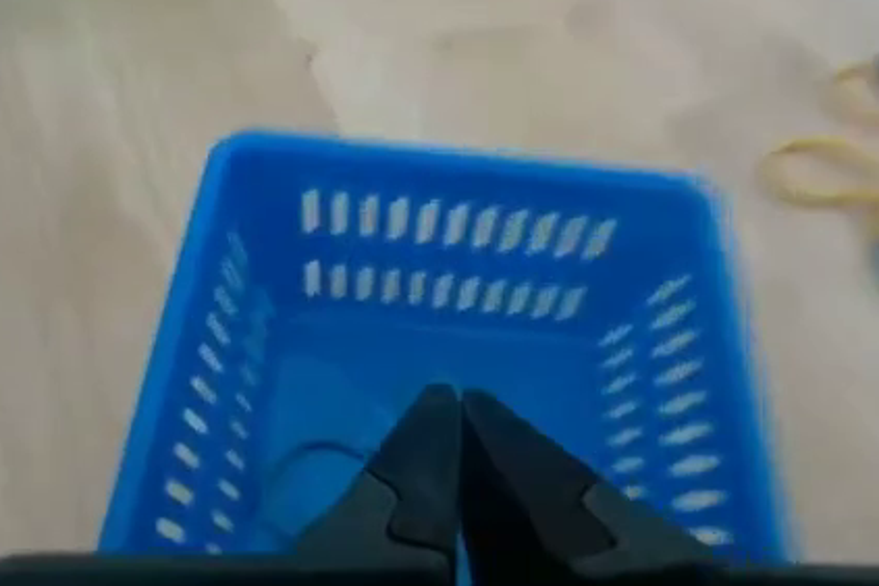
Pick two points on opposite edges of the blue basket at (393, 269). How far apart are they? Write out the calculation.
True size ≈ 11.2 cm
Opposite edges: (157, 342), (745, 349)
Size in the image = sqrt((745 - 157)^2 + (349 - 342)^2) = 588 px
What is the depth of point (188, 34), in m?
0.24
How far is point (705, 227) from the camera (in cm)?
14.3
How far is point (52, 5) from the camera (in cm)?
24.8
